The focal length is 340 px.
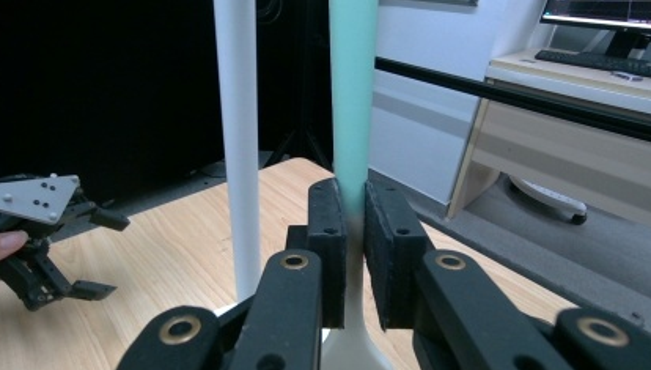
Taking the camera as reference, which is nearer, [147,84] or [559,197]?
[147,84]

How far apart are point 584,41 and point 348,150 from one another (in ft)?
6.701

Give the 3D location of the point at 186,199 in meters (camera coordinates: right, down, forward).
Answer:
(-0.251, 0.026, 0.614)

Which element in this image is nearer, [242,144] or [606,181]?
[242,144]

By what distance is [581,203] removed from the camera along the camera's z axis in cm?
161.3

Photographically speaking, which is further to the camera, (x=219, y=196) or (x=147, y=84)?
(x=147, y=84)

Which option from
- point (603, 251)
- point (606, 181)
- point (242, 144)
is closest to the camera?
point (242, 144)

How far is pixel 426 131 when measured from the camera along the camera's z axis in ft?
5.108

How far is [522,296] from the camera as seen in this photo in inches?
18.70

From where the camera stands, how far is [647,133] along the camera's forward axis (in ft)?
2.630

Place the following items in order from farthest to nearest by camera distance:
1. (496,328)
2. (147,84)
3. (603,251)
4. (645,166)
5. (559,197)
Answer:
(559,197), (603,251), (147,84), (645,166), (496,328)

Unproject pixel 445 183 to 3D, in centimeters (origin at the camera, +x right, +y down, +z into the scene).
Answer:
(55.4, -0.7, 158.2)

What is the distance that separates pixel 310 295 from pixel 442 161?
158.7 cm

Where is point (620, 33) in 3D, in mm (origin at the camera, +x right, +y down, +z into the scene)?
(1125, -576, 1311)

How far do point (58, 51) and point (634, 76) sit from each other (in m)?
1.916

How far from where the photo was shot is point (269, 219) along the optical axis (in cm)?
58.0

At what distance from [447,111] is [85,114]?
142.8 centimetres

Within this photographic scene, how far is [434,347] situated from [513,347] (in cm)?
2.4

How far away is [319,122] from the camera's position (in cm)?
171.4

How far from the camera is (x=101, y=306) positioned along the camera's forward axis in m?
0.409

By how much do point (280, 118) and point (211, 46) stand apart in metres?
0.499

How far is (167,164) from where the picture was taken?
1.592m

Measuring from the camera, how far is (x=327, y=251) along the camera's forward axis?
7.6 cm
